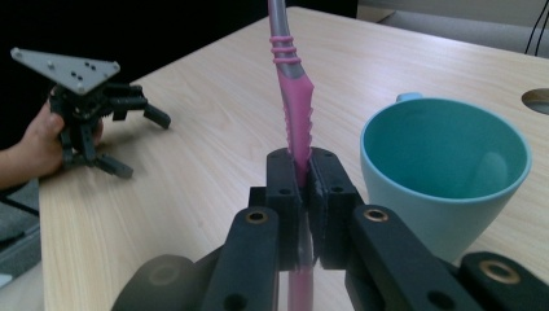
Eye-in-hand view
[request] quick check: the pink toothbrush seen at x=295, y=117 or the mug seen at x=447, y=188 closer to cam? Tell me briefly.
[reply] The pink toothbrush is closest.
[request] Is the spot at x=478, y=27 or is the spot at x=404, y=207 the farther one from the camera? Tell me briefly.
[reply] The farther one is the spot at x=478, y=27.
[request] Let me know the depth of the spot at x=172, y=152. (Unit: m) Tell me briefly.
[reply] The depth is 0.377 m.
